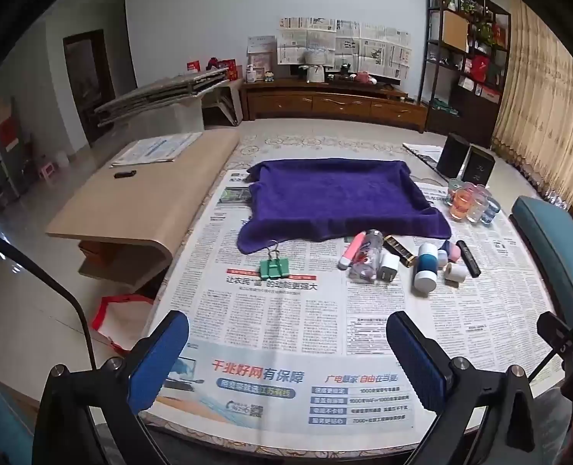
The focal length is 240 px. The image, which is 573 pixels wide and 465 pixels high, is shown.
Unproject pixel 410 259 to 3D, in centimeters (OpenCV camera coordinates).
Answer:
(19.8, 4.1, 33.9)

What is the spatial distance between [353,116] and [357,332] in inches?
87.73

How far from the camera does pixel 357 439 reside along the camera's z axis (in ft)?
0.568

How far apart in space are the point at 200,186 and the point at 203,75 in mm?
1179

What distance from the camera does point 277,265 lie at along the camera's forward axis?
0.336 m

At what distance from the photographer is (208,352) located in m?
0.256

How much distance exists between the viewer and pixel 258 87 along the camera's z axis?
6.293 ft

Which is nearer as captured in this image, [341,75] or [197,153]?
[197,153]

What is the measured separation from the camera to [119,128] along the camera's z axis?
1307mm

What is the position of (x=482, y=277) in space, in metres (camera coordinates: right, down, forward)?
(0.354, 0.074, 0.312)

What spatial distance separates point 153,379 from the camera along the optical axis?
0.064 metres

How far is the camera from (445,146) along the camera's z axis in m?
0.515

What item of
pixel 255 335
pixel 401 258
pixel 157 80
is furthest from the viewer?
pixel 157 80

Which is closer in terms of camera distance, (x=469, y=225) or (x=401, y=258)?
(x=401, y=258)

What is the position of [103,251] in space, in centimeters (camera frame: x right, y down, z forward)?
(-46.5, 4.1, 46.6)

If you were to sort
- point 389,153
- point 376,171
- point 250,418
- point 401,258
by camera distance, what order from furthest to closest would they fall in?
point 389,153 > point 376,171 > point 401,258 > point 250,418

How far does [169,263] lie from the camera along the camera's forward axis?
0.374m

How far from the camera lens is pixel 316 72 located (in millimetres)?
1776

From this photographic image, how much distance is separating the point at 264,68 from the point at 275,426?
103.93 inches

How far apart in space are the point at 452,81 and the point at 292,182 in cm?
280.6

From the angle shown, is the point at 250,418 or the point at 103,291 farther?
the point at 103,291

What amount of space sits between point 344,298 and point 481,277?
0.889ft

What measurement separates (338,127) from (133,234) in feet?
6.502
